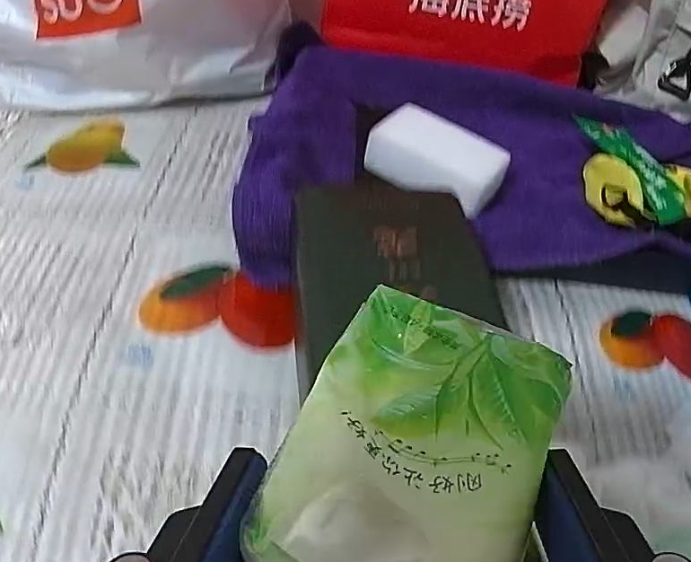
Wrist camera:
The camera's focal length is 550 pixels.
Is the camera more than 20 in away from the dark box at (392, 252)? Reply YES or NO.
NO
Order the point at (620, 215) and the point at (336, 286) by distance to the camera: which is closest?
the point at (336, 286)
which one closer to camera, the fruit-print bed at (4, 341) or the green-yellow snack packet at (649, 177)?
the fruit-print bed
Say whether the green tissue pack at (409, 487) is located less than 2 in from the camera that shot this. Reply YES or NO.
NO
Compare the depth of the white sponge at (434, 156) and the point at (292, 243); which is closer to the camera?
the point at (292, 243)
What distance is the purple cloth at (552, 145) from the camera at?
16.0 in
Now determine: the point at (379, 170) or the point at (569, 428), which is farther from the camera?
the point at (379, 170)
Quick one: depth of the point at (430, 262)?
8.6 in
